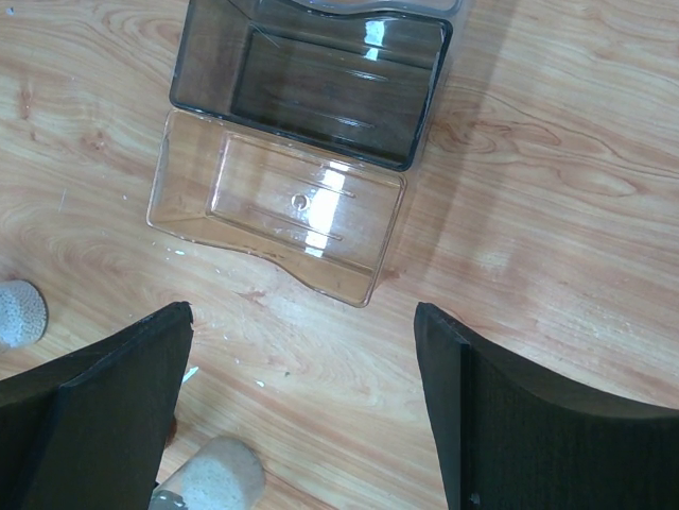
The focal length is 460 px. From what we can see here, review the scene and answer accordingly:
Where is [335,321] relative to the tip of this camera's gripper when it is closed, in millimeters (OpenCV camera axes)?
(10, 31, 192)

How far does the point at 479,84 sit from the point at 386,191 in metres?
0.09

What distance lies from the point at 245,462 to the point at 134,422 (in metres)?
0.29

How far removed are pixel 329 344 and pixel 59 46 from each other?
34.6 cm

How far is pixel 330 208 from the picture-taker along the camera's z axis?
332 mm

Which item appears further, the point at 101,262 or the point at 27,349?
the point at 27,349

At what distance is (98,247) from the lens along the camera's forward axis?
39.6cm

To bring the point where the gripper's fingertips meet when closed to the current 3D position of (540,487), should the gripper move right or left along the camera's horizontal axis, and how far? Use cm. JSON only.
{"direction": "right", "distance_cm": 4.2}

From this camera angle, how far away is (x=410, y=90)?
0.31 meters

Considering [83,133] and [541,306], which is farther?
[83,133]

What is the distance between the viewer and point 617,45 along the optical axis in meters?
0.27

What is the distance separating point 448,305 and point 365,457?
0.439 feet

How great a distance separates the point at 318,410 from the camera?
1.157 feet

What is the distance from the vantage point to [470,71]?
0.29 metres

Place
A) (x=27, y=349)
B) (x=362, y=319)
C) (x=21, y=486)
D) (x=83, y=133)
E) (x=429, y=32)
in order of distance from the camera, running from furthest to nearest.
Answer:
(x=27, y=349) > (x=83, y=133) > (x=362, y=319) > (x=429, y=32) > (x=21, y=486)

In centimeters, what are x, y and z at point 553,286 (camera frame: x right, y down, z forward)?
(13.6, 2.0, 29.6)

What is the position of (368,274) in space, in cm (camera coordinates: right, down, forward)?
(2.1, 1.4, 32.9)

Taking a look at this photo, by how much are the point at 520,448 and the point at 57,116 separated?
0.45 meters

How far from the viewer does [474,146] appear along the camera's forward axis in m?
0.30

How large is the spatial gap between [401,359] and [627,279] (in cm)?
15.1

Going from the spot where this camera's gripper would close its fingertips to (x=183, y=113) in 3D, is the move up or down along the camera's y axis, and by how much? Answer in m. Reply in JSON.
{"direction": "up", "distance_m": 0.112}

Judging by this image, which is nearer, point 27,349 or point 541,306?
point 541,306

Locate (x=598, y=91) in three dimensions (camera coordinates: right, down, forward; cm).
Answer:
(15.5, -9.7, 27.7)

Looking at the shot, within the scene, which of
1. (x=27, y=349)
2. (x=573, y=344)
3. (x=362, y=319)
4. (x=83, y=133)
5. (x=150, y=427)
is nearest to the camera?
(x=150, y=427)

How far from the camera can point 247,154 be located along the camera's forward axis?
0.34 metres

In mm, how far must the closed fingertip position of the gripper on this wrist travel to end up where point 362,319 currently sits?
190

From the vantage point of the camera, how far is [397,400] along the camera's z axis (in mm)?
334
